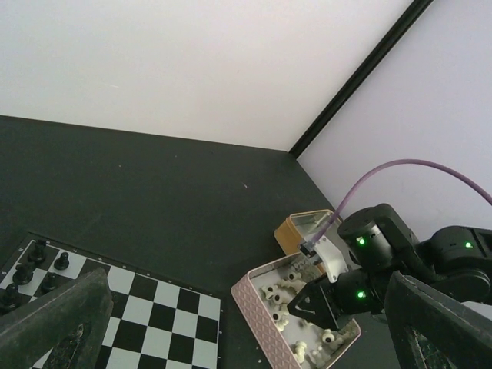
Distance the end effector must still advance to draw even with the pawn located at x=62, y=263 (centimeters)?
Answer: 20.2 centimeters
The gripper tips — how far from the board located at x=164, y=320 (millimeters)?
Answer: 328 millimeters
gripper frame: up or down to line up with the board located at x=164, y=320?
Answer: Down
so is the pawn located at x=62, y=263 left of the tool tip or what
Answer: Yep
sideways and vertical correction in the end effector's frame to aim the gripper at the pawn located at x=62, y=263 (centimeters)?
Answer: Left by 22.0 centimeters and down by 16.1 centimeters
